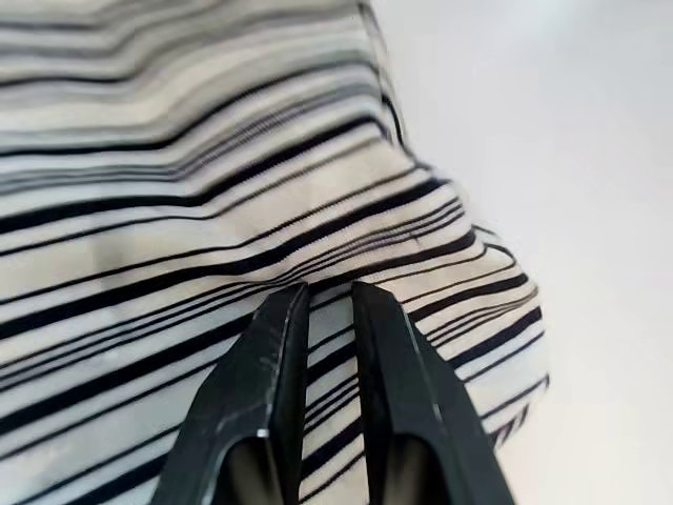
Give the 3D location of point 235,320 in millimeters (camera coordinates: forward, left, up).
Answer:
(90, 28, -14)

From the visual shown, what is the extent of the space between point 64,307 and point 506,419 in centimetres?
13.5

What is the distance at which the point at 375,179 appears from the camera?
0.338ft

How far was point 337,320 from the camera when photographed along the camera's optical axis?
96 mm

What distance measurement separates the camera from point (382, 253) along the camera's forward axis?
0.337 ft

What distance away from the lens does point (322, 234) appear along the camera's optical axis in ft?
0.32

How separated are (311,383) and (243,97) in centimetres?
8.6

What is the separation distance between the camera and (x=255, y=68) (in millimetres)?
96

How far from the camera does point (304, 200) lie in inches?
3.80

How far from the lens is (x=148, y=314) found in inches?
3.43

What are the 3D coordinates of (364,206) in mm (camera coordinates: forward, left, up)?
(101, -9, 21)

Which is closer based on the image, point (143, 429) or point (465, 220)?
point (143, 429)

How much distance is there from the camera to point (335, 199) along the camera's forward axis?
0.10 meters

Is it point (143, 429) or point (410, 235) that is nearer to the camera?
point (143, 429)

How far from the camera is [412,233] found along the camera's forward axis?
0.11m

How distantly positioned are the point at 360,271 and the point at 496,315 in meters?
0.05

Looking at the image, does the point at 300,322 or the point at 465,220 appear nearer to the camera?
the point at 300,322

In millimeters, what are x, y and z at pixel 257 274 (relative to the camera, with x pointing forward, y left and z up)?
(93, 23, -1)

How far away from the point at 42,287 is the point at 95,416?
0.03m

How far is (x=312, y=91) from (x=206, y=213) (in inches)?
1.94

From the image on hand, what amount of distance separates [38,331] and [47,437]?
0.080ft
